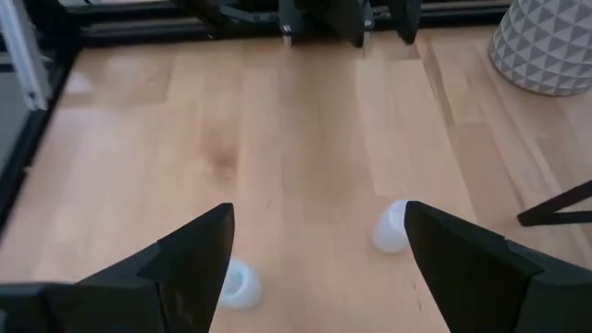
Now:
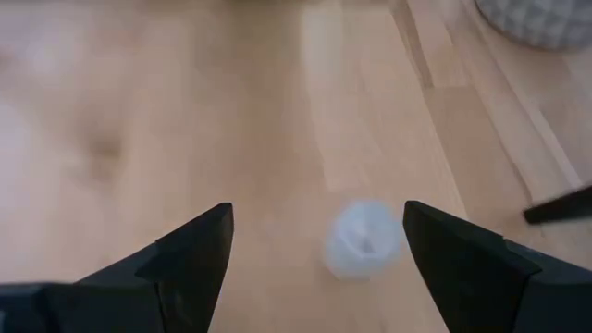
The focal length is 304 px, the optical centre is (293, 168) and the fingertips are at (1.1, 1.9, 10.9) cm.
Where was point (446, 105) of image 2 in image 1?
[463, 137]
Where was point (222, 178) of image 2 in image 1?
[302, 182]
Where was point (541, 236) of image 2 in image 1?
[532, 235]
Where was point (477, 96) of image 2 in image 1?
[488, 131]
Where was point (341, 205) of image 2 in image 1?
[385, 204]
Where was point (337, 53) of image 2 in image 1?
[381, 96]
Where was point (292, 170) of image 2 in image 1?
[350, 179]
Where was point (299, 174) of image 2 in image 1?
[354, 181]
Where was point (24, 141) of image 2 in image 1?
[172, 154]
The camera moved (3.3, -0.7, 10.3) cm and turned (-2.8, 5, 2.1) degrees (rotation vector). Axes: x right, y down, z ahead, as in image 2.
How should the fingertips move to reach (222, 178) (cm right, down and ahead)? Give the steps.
In image 1: (302, 182)
Lens distortion: small
Corrected for the turn = (302, 182) rotated by (2.8, -5, -2.1) degrees = (276, 167)
Parallax in x = 276 - 222 = 54 px
Pixels from centre = 276 - 293 = -17 px
Depth = (focal length * move right - pixels from centre * move ahead) / parallax = (304 * 3.3 - (-17) * 10.3) / 54 = (1003.2 - (-175.1)) / 54 = 1178.3 / 54 = 21.8 cm
Right of the camera = (x - centre x) * depth / focal length = (222 - 293) * 21.8 / 304 = -5.1 cm
Down from the camera = (y - centre y) * depth / focal length = (178 - 168) * 21.8 / 304 = 0.7 cm
Offset = (right, down, depth) - fingertips = (-5.1, 0.7, 21.8) - (1.1, 1.9, 10.9) = (-6.2, -1.2, 10.9) cm
Between the fingers? no
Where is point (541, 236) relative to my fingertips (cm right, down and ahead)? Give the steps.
In image 1: (532, 235)
Lens distortion: small
Corrected for the turn = (532, 235) rotated by (2.8, -5, -2.1) degrees = (492, 208)
Parallax in x = 492 - 541 = -49 px
Pixels from centre = 492 - 293 = 199 px
Depth = (focal length * move right - pixels from centre * move ahead) / parallax = (304 * 3.3 - 199 * 10.3) / (-49) = (1003.2 - 2049.7) / (-49) = -1046.5 / (-49) = 21.4 cm
Right of the camera ~ 17.8 cm
Down from the camera ~ 4.9 cm
Offset = (right, down, depth) - fingertips = (17.8, 4.9, 21.4) - (1.1, 1.9, 10.9) = (16.7, 3.0, 10.5) cm
Between the fingers? no
